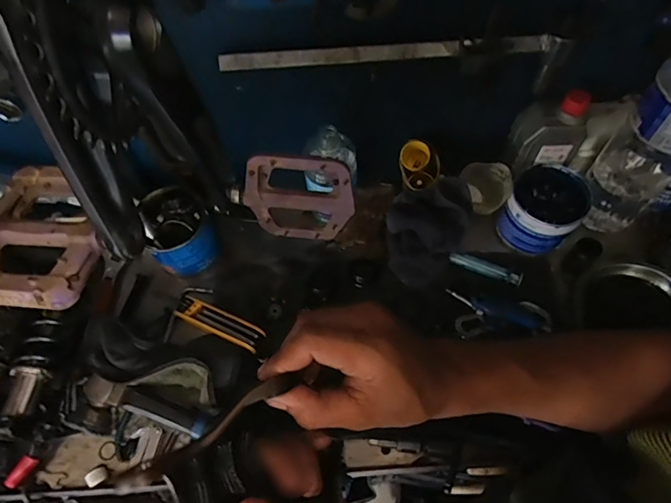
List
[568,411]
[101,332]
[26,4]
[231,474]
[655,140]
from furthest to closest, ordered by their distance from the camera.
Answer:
1. [101,332]
2. [655,140]
3. [568,411]
4. [231,474]
5. [26,4]

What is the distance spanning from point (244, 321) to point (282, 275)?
0.09 meters

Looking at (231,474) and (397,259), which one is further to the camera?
(397,259)

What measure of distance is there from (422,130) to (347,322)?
42.8 cm

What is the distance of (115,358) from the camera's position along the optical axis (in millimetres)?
563

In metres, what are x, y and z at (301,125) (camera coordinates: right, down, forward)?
(-0.047, -0.177, 0.636)

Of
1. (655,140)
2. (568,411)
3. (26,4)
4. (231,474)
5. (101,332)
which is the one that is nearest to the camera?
(26,4)

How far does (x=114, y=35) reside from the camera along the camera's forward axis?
23.7 centimetres

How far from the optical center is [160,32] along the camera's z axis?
26.3 cm

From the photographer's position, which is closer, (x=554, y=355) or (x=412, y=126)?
(x=554, y=355)

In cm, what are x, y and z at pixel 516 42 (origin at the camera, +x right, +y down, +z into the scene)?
(20.4, -23.6, 51.3)

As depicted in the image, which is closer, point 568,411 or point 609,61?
point 568,411

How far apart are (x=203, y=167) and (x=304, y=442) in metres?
0.21

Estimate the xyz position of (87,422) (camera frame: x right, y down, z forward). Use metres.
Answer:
(-0.294, 0.204, 0.539)

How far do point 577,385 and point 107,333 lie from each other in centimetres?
52.9

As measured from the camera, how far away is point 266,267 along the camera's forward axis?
0.66 m

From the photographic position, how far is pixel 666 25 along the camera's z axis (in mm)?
492

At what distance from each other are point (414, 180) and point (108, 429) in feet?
1.68

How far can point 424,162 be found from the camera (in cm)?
67.0

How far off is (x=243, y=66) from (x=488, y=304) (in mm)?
421

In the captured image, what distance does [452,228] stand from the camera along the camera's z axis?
1.960 feet

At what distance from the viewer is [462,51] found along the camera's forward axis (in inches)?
20.04

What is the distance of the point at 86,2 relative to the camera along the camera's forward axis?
22.5 centimetres
